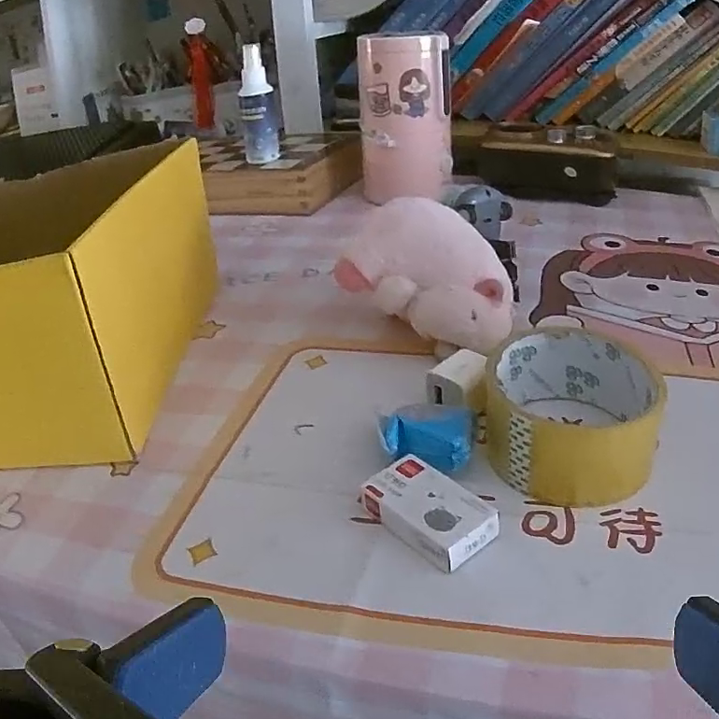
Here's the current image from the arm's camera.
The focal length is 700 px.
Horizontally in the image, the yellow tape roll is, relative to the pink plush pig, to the right.
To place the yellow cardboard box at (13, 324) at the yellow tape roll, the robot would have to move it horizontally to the right in the image.
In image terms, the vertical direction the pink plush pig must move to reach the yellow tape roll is down.
